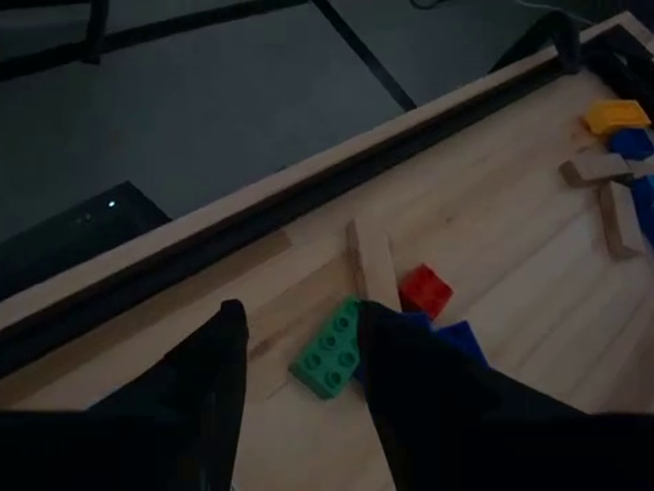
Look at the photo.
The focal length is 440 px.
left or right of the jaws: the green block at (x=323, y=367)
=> right
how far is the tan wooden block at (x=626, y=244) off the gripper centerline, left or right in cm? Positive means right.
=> 32.0
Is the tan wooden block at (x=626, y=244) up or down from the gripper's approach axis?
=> down
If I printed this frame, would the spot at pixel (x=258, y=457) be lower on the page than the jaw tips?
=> yes
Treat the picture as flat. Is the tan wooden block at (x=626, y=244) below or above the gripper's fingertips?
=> above
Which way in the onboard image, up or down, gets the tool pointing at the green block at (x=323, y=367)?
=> down
